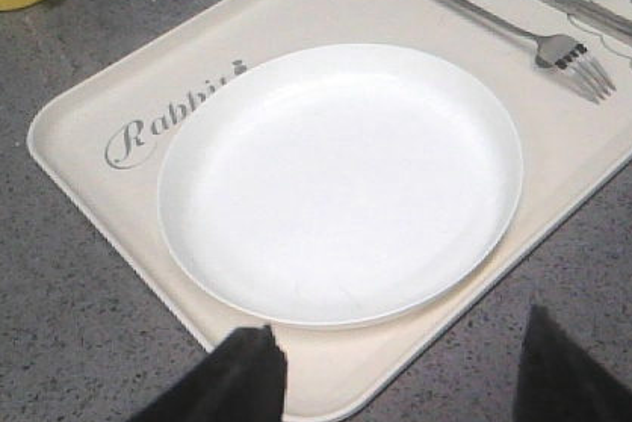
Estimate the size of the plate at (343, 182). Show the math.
Physical size ~ 18.1 cm
Edge pixels: (159, 194), (522, 176)
Size in pixels = sqrt((522 - 159)**2 + (194 - 176)**2) = 363 px
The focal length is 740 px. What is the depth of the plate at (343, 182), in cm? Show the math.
Depth = focal length * physical size / size in pixels = 740 * 18.1 / 363 = 36.9 cm
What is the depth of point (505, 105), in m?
0.421
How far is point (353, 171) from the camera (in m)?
0.392
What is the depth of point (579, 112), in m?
0.413
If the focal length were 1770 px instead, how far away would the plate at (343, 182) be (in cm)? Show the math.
Depth = focal length * physical size / size in pixels = 1770 * 18.1 / 363 = 88.3 cm
